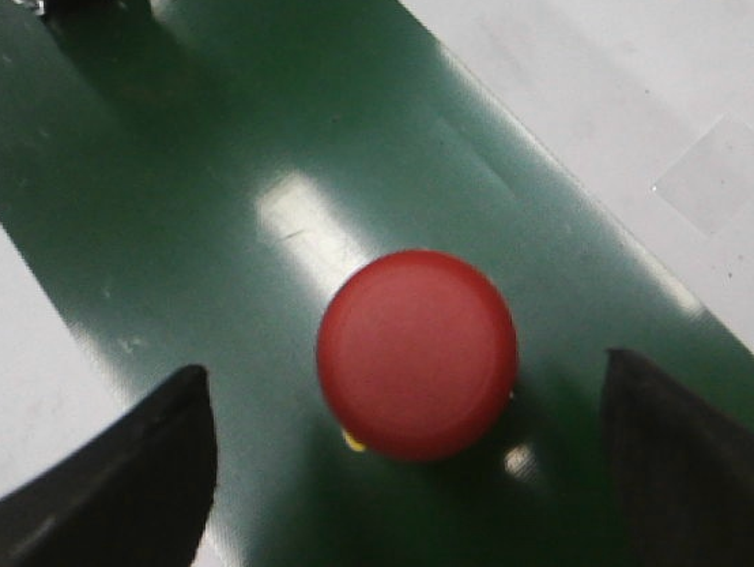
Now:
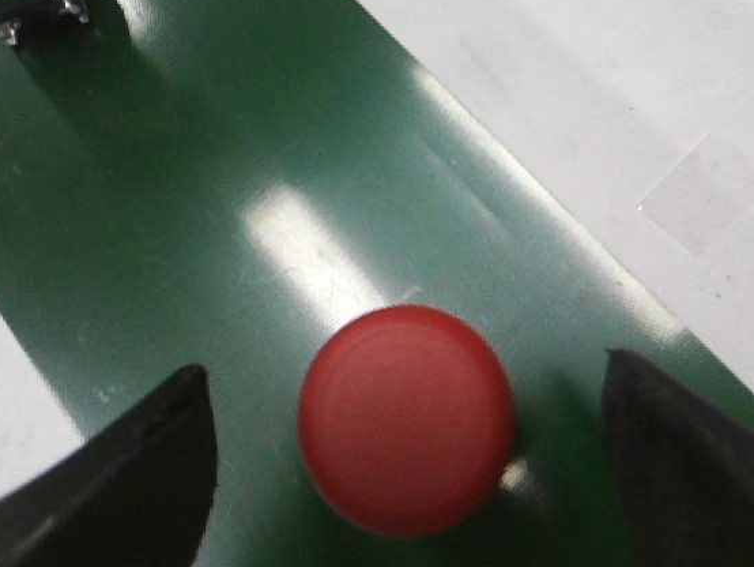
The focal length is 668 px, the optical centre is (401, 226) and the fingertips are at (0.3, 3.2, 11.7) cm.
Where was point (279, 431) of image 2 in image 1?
[293, 380]
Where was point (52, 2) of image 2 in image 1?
out of view
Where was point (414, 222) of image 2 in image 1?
[425, 187]
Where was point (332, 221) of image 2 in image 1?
[346, 185]
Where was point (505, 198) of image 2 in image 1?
[516, 166]
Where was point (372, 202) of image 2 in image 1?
[384, 167]
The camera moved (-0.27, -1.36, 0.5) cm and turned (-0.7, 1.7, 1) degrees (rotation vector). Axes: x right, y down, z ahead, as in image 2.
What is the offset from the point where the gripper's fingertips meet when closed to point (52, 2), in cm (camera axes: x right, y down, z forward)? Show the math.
In image 1: out of view, so can't triangulate
Estimated depth: about 22.6 cm
Right of the camera = (x - centre x) * depth / focal length = (52 - 401) * 22.6 / 668 = -11.8 cm
Down from the camera = (y - centre y) * depth / focal length = (2 - 226) * 22.6 / 668 = -7.6 cm
From the fingertips = (right, down, depth) - fingertips = (-11.8, -7.6, 22.6) - (0.3, 3.2, 11.7) = (-12.1, -10.8, 10.9) cm
If I closed now, would that point be between the fingertips? no
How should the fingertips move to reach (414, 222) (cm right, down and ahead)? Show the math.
In image 1: (425, 187)
Lens distortion: small
Without the rotation = (425, 187) rotated by (0.7, -1.7, -1) degrees = (404, 179)
Shift in y = 179 - 222 = -43 px
Pixels from centre = 179 - 226 = -47 px
Depth = (focal length * move down - pixels from centre * move ahead) / shift = (668 * (-1.36) - (-47) * 0.5) / (-43) = (-908.48 - (-23.5)) / (-43) = -884.98 / (-43) = 20.6 cm
Right of the camera = (x - centre x) * depth / focal length = (414 - 401) * 20.6 / 668 = 0.4 cm
Down from the camera = (y - centre y) * depth / focal length = (222 - 226) * 20.6 / 668 = -0.1 cm
From the fingertips = (right, down, depth) - fingertips = (0.4, -0.1, 20.6) - (0.3, 3.2, 11.7) = (0.1, -3.3, 8.9) cm
If I closed now, would that point be between the fingertips? no
